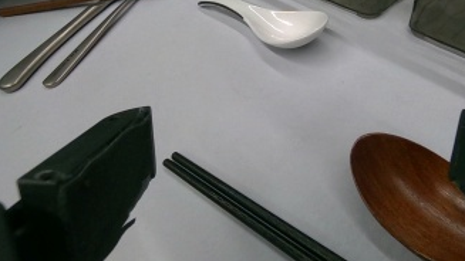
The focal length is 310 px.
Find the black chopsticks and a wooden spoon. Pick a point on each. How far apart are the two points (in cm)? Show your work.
Black chopsticks: at (246, 212), depth ≈ 14.0 cm
Wooden spoon: at (424, 200), depth ≈ 12.6 cm
Difference across the image ≈ 7.5 cm
Depth difference = 14.0 − 12.6 = 1.4 cm
Total distance = √(difference across the image² + depth difference²) = √(7.5² + 1.4²) = 7.6 cm
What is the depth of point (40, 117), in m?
0.206
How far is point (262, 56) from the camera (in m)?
0.215
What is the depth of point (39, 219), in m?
0.054
